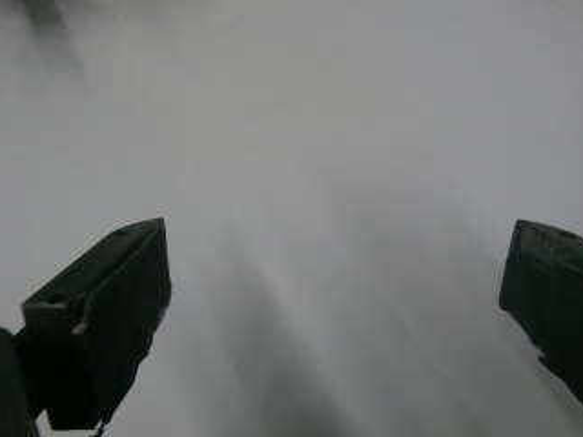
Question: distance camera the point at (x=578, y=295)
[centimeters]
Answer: 7.1 centimeters

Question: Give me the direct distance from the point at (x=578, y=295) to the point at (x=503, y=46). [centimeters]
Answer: 18.2 centimeters

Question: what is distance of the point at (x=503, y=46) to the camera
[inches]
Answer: 8.2 inches

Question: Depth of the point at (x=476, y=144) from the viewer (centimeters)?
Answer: 17.3 centimeters

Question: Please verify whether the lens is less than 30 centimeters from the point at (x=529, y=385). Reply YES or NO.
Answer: YES

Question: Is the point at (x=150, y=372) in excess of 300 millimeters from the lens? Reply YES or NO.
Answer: NO

